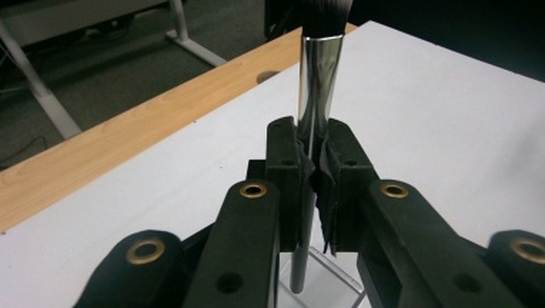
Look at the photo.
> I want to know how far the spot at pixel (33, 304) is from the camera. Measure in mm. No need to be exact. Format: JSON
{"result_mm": 231}
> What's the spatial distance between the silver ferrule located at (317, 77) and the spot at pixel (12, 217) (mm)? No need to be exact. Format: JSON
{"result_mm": 345}
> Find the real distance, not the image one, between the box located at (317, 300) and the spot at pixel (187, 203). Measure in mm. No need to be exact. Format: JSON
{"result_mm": 143}
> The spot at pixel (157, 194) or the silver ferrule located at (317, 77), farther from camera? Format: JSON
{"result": "spot at pixel (157, 194)"}
